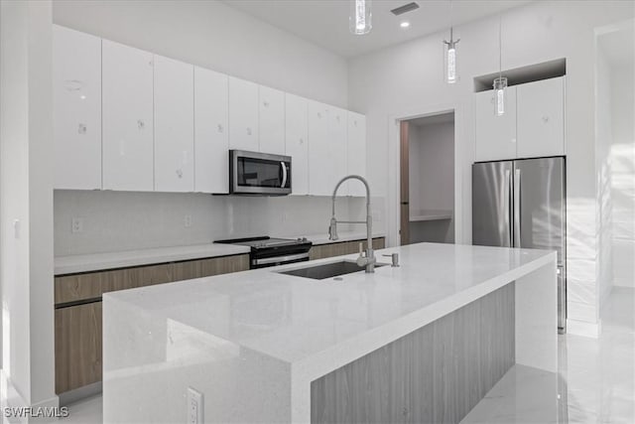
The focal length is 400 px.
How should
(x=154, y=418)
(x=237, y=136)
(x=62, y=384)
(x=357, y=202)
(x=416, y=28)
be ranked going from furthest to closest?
(x=357, y=202) → (x=416, y=28) → (x=237, y=136) → (x=62, y=384) → (x=154, y=418)

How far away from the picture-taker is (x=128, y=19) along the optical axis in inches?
134

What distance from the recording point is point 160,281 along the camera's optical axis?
295cm

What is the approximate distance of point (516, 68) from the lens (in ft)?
14.0

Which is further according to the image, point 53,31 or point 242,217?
point 242,217

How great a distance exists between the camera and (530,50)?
4188mm

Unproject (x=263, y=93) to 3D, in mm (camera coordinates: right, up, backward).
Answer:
(-557, 1216, -4152)

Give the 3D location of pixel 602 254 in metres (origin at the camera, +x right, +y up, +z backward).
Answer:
(3.11, -0.47, -4.40)

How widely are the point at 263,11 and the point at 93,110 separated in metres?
2.31

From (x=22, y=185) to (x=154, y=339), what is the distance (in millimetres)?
1768

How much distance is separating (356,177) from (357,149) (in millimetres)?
3276

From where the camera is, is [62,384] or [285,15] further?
[285,15]

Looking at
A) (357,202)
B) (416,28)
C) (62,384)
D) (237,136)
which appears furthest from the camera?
(357,202)

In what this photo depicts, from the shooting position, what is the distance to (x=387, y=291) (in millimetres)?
1612

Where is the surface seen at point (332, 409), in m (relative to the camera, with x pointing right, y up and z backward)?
(0.06, -0.73, -1.48)

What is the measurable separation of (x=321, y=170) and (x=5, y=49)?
3.13 metres

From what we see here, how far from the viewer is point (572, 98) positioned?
12.7 feet

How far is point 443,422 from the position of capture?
7.23 ft

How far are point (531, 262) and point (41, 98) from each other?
9.89 feet

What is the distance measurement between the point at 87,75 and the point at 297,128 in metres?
2.22

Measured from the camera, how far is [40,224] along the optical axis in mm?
2355

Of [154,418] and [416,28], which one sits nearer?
[154,418]

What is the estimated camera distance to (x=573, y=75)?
3.87 m
